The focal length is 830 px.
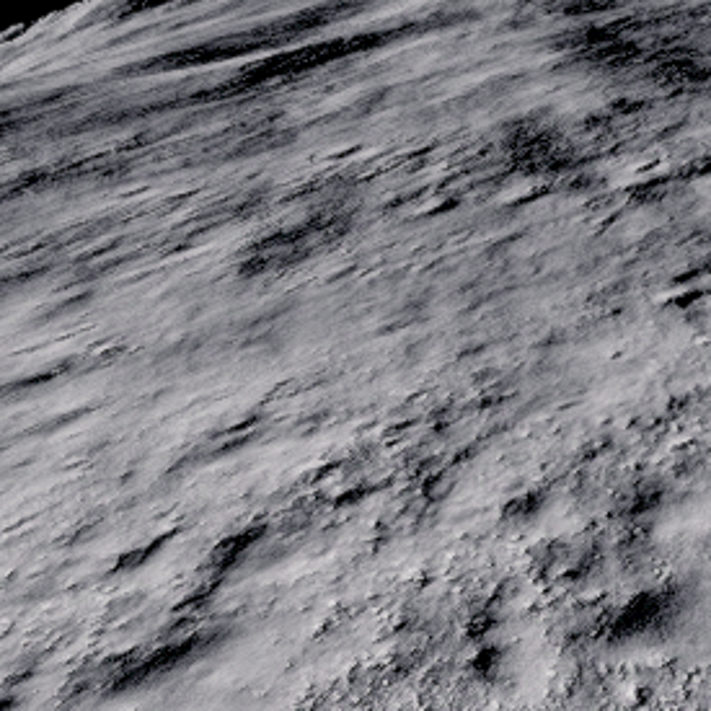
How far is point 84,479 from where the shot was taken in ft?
35.8

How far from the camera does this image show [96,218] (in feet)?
88.2

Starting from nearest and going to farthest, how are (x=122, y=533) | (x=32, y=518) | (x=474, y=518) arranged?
(x=474, y=518) < (x=122, y=533) < (x=32, y=518)

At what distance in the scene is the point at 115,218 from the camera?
26342mm

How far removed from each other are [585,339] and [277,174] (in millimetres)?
16955

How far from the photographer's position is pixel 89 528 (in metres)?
9.67

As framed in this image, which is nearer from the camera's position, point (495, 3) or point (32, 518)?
point (32, 518)

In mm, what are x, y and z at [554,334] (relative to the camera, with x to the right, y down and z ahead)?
(2902, -334, 12582)

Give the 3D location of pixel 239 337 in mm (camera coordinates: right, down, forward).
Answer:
(-2187, -357, 15084)

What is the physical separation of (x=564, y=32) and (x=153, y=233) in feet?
82.0

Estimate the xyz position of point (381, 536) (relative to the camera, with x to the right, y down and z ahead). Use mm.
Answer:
(229, 1829, 8564)

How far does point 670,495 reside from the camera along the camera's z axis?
27.7 feet

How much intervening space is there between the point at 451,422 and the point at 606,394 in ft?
6.36

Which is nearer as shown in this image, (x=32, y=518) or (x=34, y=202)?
(x=32, y=518)

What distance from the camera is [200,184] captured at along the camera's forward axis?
28.0m

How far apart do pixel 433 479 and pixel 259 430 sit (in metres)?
2.95

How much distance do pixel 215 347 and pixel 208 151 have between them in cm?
2007

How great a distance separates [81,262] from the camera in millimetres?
22462

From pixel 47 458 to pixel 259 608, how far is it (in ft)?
17.9

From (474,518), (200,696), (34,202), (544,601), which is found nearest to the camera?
(200,696)

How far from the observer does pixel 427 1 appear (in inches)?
2592

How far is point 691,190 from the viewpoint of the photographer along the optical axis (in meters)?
17.8

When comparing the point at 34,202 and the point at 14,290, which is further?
the point at 34,202
